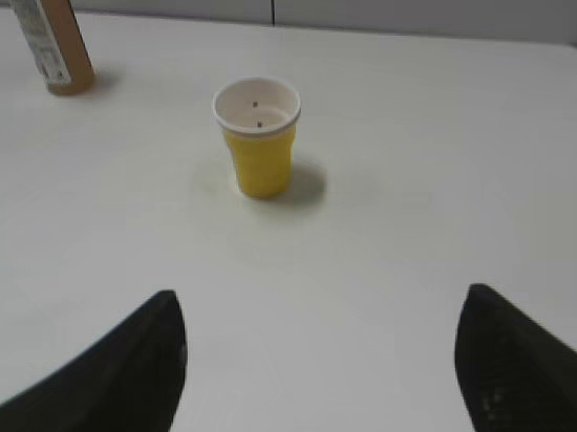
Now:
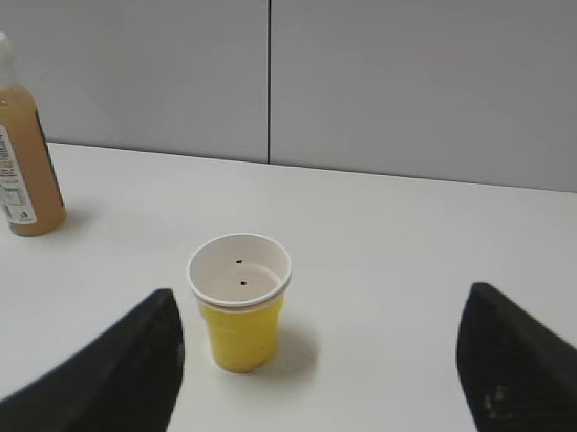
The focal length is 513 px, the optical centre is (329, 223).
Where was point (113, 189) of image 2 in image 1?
[133, 53]
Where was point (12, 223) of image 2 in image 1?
[48, 84]
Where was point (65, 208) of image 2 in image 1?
[93, 70]
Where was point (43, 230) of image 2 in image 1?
[77, 90]
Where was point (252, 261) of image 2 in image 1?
[266, 104]
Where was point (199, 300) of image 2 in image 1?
[224, 130]
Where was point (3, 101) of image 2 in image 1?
out of view
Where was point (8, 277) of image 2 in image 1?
[55, 129]
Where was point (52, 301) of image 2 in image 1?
[97, 147]
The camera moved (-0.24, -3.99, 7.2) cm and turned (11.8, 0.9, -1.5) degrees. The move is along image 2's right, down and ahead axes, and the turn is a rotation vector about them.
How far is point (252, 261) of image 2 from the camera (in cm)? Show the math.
In image 1: (266, 104)
Lens distortion: small
With the camera's turn undone = (266, 104) rotated by (-11.8, -0.9, 1.5) degrees = (261, 210)
Shift in y = 210 - 261 = -51 px
Pixels from centre = 210 - 223 = -13 px
Depth = (focal length * move down - pixels from centre * move ahead) / shift = (513 * (-3.99) - (-13) * 7.2) / (-51) = (-2046.87 - (-93.6)) / (-51) = -1953.27 / (-51) = 38.3 cm
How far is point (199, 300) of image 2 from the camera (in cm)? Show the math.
In image 1: (224, 130)
Lens distortion: small
With the camera's turn undone = (224, 130) rotated by (-11.8, -0.9, 1.5) degrees = (218, 234)
Shift in y = 234 - 300 = -66 px
Pixels from centre = 234 - 223 = 11 px
Depth = (focal length * move down - pixels from centre * move ahead) / shift = (513 * (-3.99) - 11 * 7.2) / (-66) = (-2046.87 - 79.2) / (-66) = -2126.07 / (-66) = 32.2 cm
